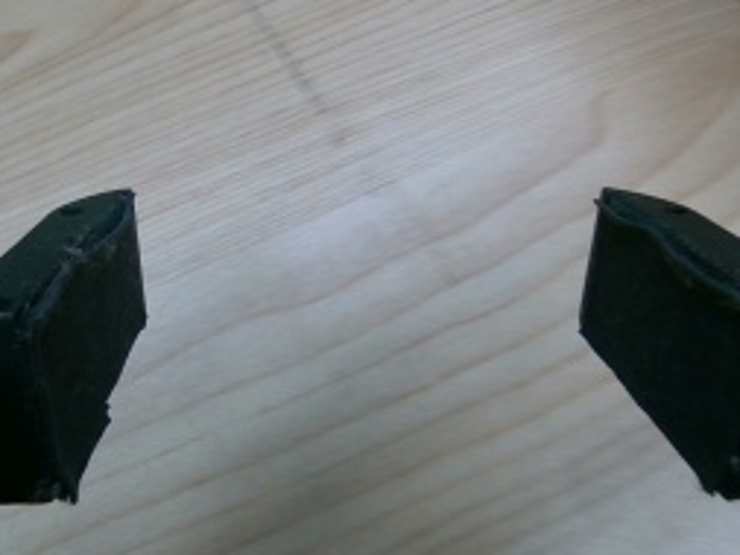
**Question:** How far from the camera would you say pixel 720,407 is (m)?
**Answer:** I'd estimate 0.08 m.

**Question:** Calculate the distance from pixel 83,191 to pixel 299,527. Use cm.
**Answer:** Just about 9 cm.

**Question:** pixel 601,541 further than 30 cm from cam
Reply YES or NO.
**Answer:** NO.

